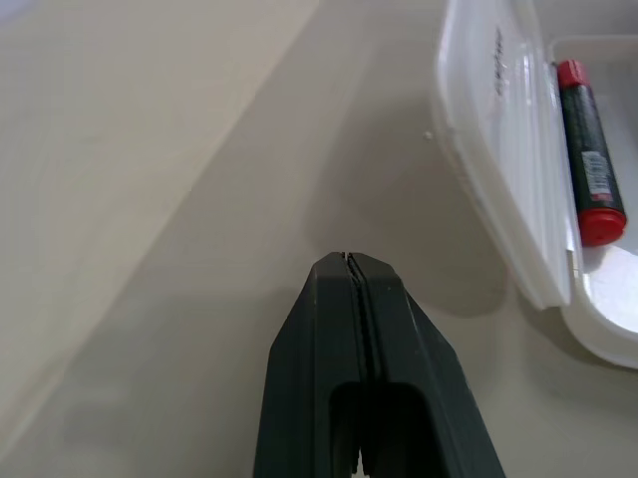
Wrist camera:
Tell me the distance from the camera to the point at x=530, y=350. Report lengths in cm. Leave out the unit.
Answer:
11.8
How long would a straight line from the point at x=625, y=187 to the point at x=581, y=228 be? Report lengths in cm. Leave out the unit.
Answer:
3.8
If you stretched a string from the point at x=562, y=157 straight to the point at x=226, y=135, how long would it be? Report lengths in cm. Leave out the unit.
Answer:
17.2
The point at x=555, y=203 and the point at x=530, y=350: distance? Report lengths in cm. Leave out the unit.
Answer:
5.3
